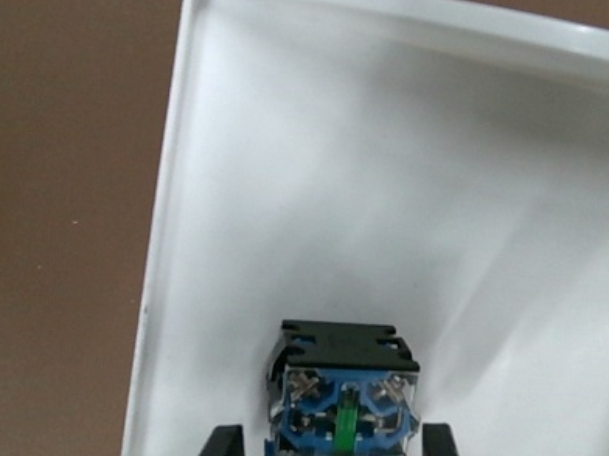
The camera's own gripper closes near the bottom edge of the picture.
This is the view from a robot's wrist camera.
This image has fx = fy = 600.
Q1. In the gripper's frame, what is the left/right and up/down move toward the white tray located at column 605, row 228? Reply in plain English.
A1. You'd go 3.0 inches to the right and 2.4 inches up.

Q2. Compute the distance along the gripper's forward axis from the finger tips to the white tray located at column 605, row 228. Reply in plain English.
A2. Approximately 0.5 inches.

